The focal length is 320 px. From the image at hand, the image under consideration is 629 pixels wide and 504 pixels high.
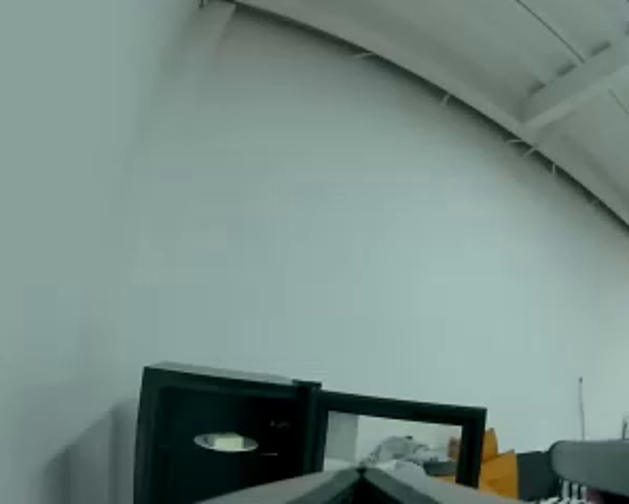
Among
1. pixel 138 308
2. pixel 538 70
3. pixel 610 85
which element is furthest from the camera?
pixel 538 70

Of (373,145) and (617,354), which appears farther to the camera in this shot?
(617,354)

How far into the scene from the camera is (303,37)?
5.497ft

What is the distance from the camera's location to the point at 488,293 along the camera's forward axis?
1.548 metres

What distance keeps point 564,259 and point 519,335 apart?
79.6cm

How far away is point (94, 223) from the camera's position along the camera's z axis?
0.998m

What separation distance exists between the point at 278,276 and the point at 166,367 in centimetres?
65.1

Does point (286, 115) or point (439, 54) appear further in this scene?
point (439, 54)

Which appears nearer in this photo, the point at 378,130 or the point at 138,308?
the point at 138,308

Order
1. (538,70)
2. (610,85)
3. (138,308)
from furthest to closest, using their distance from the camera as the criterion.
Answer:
(538,70), (610,85), (138,308)

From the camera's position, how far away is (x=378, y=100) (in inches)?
66.31

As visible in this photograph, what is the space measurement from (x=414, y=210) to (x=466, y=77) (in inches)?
38.89

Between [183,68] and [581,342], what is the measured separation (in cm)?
284.6

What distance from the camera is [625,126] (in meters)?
1.618

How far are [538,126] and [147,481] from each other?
2.575 m

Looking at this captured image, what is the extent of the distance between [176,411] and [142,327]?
46.3 centimetres

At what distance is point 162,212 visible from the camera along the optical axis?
3.925ft

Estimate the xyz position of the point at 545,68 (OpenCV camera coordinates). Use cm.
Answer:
(134.3, -119.9, 159.0)

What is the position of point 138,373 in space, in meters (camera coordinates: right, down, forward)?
(-0.622, 0.396, 1.005)

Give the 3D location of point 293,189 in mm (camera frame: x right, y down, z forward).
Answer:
(-91, -266, 1384)

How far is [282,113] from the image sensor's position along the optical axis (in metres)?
1.485

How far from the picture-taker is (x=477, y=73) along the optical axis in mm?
1775

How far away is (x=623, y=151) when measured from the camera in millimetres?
1803
